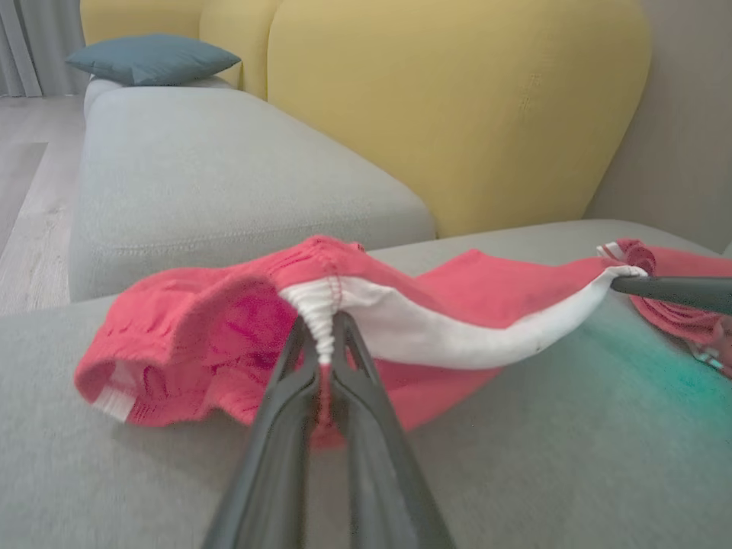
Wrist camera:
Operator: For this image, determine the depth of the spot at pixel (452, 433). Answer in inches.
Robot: Approximately 8.5 inches
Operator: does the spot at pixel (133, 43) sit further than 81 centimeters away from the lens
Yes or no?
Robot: Yes
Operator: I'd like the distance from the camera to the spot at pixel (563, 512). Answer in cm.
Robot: Approximately 18.9 centimeters
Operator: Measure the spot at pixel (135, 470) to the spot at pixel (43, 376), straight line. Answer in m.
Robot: Approximately 0.104 meters
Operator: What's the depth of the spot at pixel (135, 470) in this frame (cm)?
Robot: Approximately 16.7 centimeters
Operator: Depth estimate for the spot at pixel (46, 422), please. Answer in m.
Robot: Approximately 0.181 meters
